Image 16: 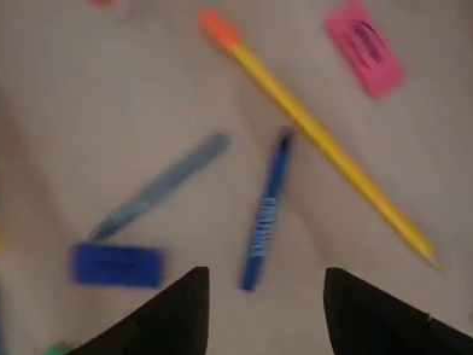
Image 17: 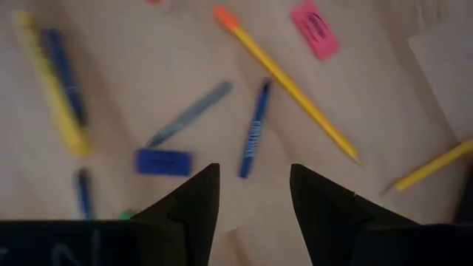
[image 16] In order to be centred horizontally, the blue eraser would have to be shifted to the right.
